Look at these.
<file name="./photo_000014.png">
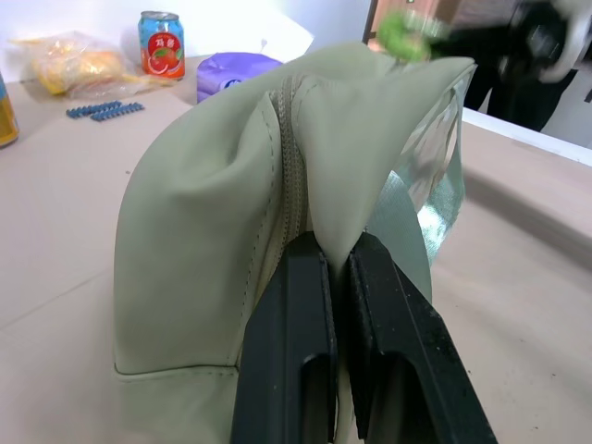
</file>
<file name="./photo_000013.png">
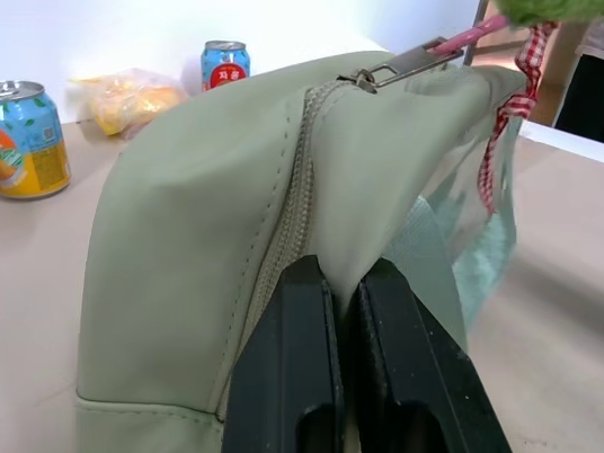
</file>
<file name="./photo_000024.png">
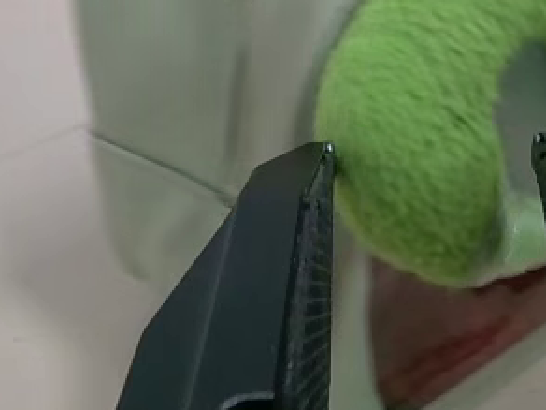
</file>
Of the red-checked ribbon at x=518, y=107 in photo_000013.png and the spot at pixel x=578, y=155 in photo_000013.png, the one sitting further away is the spot at pixel x=578, y=155 in photo_000013.png.
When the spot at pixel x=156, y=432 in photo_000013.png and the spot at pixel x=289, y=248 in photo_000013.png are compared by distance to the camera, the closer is the spot at pixel x=289, y=248 in photo_000013.png.
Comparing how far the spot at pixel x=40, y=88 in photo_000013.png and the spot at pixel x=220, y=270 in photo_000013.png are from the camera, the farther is the spot at pixel x=40, y=88 in photo_000013.png.
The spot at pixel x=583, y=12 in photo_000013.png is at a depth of 11.0 centimetres.
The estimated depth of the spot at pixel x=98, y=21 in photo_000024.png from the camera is 16.3 centimetres.
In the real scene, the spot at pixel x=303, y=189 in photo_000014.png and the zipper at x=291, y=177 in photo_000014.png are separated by 0.5 centimetres, point to point.
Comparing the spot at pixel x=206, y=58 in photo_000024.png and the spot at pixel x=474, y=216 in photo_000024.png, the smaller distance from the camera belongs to the spot at pixel x=474, y=216 in photo_000024.png.
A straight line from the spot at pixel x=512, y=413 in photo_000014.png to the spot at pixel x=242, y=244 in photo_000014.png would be 19.9 centimetres long.
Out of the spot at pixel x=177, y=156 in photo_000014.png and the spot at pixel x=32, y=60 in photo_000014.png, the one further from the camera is the spot at pixel x=32, y=60 in photo_000014.png.
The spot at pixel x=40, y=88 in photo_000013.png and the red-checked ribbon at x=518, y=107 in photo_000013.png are 38.8 centimetres apart.
